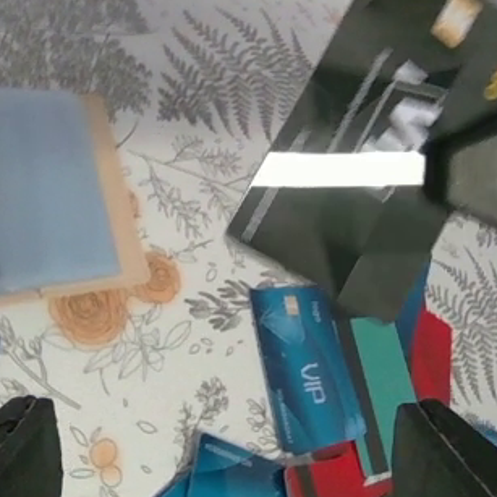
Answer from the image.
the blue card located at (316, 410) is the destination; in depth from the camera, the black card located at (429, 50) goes farther
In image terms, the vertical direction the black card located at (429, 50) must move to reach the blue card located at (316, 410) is down.
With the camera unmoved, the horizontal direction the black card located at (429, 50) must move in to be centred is left.
